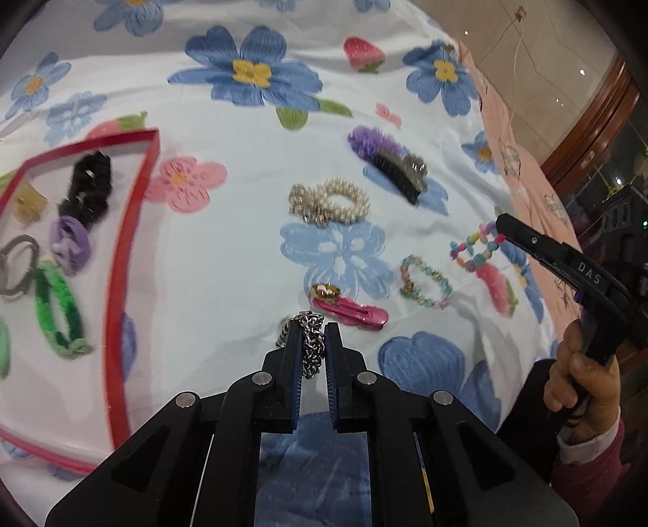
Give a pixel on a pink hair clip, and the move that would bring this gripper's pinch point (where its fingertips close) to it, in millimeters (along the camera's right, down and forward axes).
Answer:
(352, 312), offset (30, -1, 51)

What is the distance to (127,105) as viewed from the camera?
0.704 feet

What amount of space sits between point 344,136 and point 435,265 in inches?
9.33

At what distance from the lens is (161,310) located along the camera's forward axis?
0.141m

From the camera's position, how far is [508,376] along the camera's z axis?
207 mm

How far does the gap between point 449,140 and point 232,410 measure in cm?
69.1

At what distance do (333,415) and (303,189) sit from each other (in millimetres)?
212

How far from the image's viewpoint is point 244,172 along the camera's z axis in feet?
0.752

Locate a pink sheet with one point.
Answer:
[523,162]

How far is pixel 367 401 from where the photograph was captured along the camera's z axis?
71 millimetres

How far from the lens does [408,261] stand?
0.802ft

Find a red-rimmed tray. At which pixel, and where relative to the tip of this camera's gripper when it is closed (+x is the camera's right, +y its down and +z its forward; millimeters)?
[134,227], offset (-138, -65, 26)

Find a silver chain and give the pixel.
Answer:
[311,345]

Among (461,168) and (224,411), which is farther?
(461,168)

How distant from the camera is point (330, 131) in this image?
33.6cm

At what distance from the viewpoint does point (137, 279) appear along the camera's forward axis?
14.5 centimetres

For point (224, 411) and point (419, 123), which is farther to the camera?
point (419, 123)

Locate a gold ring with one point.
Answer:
(326, 291)

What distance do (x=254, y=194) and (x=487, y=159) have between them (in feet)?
1.991

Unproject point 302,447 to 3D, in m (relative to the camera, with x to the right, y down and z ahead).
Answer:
(-0.005, 0.090, 0.101)

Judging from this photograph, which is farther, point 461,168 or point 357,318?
point 461,168

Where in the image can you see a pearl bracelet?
[328, 201]

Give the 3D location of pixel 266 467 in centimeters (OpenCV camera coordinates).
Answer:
(-2.2, 9.6, 8.9)
